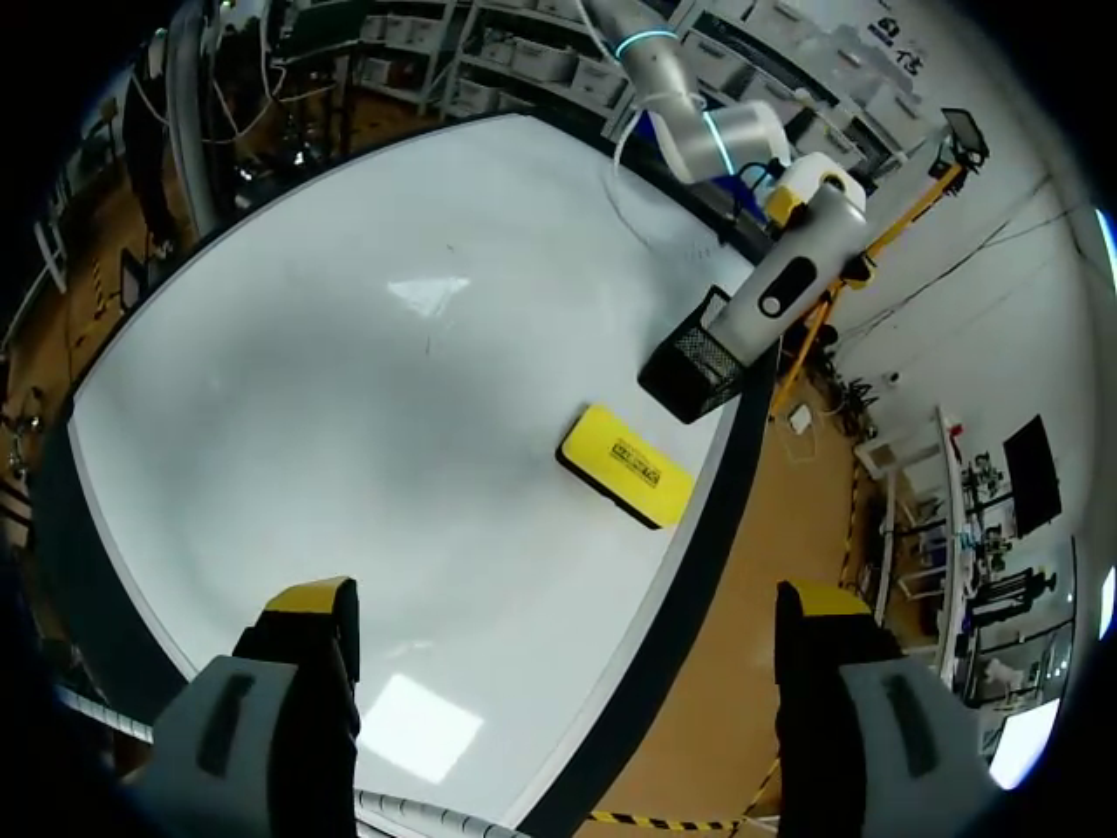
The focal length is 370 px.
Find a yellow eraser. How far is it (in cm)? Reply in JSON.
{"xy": [603, 453], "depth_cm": 27.4}
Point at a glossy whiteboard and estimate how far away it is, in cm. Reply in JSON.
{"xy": [346, 393], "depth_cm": 24.1}
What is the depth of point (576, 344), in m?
0.337
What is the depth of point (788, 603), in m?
0.078
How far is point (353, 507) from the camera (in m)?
0.215
